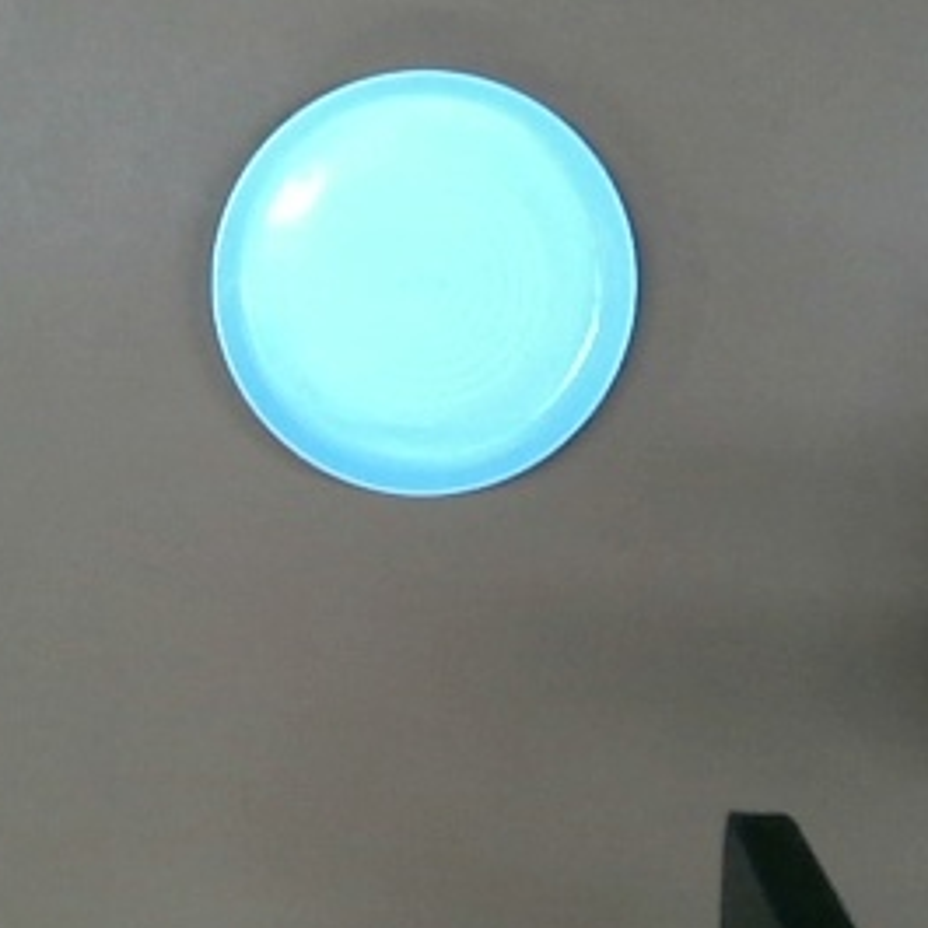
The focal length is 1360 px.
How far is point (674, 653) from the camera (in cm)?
62.6
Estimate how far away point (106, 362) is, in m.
0.62
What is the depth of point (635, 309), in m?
0.61
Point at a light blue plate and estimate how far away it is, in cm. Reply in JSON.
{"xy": [421, 281], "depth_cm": 60.8}
